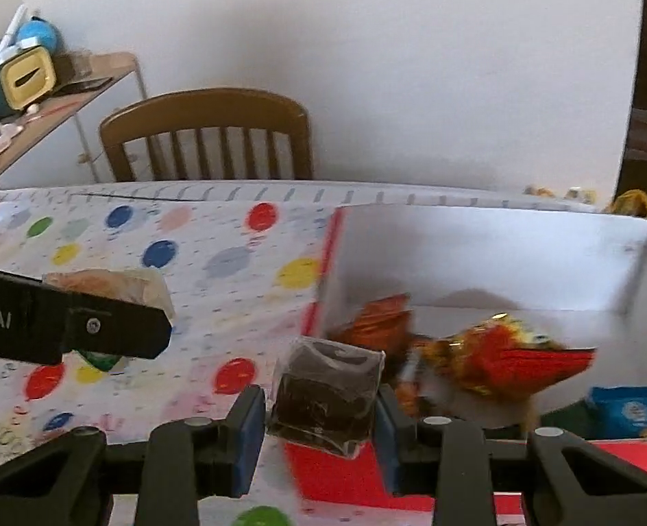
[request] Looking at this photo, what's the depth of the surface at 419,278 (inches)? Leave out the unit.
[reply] 17.5
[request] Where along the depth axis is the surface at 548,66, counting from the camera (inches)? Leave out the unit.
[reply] 41.9
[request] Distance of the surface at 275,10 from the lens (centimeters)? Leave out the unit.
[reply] 111.6
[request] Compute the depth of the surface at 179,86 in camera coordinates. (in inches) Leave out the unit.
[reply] 50.7
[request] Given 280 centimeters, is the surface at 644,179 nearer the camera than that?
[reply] yes
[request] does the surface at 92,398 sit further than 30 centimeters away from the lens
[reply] yes
